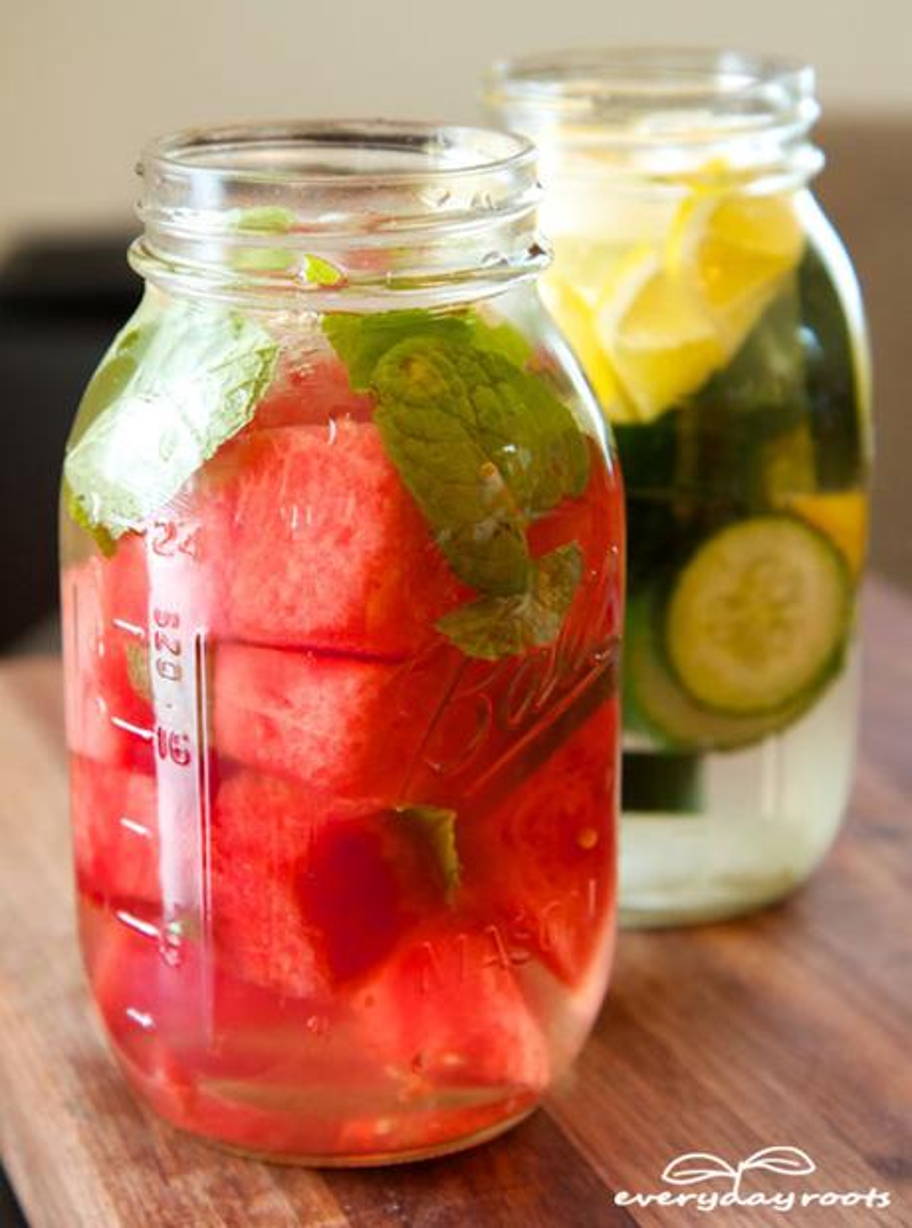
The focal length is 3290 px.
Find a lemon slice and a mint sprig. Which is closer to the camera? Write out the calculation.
Lemon slice: at (655, 334), depth ≈ 63.1 cm
Mint sprig: at (474, 463), depth ≈ 54.8 cm
Comparison: 54.8 < 63.1
Closer to the camera: mint sprig
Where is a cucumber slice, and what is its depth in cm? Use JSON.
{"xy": [758, 615], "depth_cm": 65.1}
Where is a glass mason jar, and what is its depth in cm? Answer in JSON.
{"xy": [340, 647], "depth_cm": 54.7}
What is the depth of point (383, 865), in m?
0.555
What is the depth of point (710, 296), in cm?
63.4
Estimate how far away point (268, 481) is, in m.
0.548
